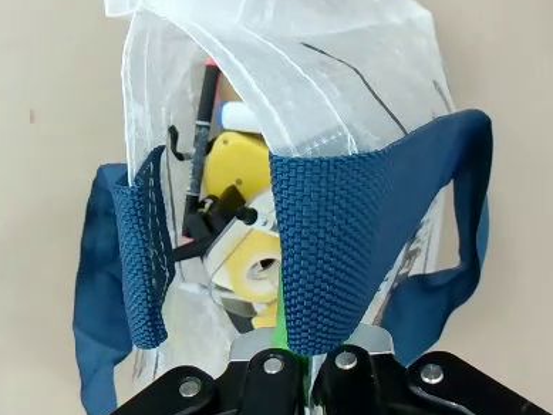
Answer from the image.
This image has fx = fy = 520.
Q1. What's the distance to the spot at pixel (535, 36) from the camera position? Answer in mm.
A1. 325 millimeters

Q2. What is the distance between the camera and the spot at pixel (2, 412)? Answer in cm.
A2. 52.9 centimeters

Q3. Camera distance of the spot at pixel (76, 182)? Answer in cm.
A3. 43.7 centimeters

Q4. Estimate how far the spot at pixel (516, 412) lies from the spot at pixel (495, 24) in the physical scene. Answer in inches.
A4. 12.4 inches

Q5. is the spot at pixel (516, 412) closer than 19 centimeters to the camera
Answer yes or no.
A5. yes

